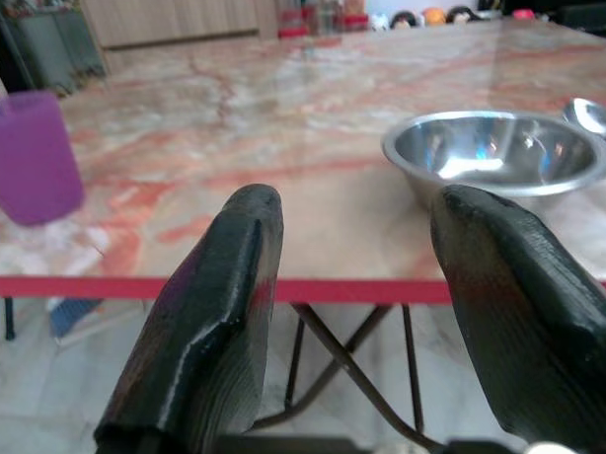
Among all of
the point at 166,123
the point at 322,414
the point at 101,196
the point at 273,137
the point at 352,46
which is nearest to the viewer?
the point at 101,196

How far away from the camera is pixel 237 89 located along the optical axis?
581mm

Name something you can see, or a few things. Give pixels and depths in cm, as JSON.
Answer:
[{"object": "cup", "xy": [31, 159], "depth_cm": 27.0}, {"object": "bowl", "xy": [498, 159], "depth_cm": 27.3}]

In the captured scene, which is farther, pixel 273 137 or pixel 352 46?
pixel 352 46

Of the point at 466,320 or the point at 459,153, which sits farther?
the point at 459,153

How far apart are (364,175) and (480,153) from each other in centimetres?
8.3

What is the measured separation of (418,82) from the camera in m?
0.52

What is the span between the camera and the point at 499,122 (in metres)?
0.27

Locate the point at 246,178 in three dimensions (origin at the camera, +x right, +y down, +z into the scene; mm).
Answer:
(-47, -40, 327)

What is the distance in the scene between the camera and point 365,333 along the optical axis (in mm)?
632

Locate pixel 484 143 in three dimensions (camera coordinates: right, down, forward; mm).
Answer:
(126, -58, 277)

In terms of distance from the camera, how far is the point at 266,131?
41.5cm

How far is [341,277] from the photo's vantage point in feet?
0.71

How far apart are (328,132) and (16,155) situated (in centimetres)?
25.8

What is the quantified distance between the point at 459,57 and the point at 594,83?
0.21 metres

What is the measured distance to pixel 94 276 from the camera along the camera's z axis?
24.0 centimetres

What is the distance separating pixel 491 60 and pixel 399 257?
491mm

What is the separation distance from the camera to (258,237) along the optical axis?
0.07m
